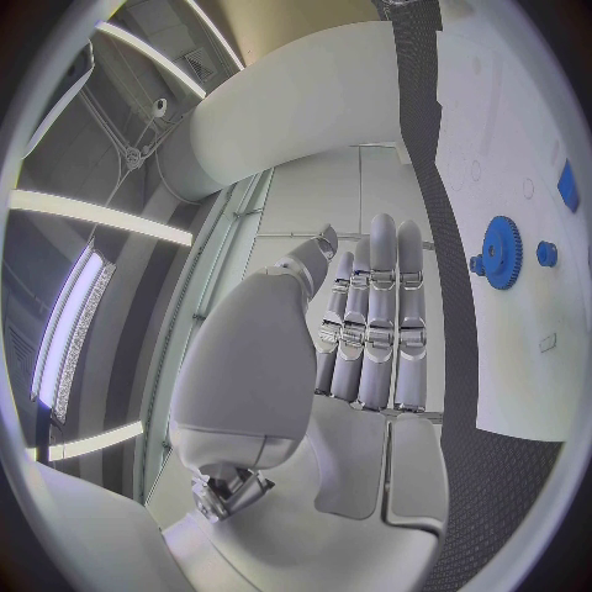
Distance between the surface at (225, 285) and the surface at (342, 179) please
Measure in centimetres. About 141.9 cm apart.
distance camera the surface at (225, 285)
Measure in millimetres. It's roughly 1704 mm from the lens.
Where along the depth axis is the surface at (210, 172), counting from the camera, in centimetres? Close to 135.4 cm.
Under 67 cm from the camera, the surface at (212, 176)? no
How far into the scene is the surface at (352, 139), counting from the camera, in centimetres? I'd estimate 100.8 cm.
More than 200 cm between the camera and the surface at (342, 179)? no
